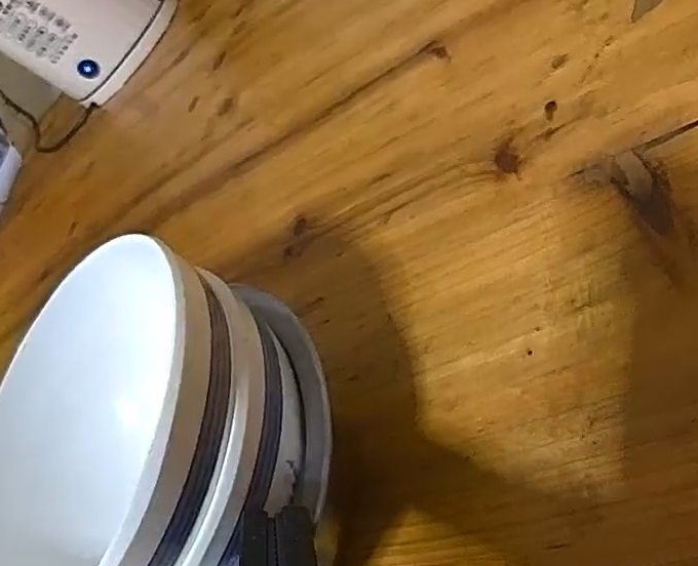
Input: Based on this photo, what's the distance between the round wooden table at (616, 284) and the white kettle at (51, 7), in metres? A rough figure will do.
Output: ~0.52 metres
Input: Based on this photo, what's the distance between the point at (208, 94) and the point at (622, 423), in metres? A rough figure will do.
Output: ~0.33 metres
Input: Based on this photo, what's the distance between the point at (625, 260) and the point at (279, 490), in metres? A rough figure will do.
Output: ~0.10 metres
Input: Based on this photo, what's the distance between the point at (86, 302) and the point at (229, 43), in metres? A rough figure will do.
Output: ~0.29 metres
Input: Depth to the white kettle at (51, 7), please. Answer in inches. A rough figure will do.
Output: ~19 inches
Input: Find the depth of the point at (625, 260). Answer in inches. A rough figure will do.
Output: ~6 inches
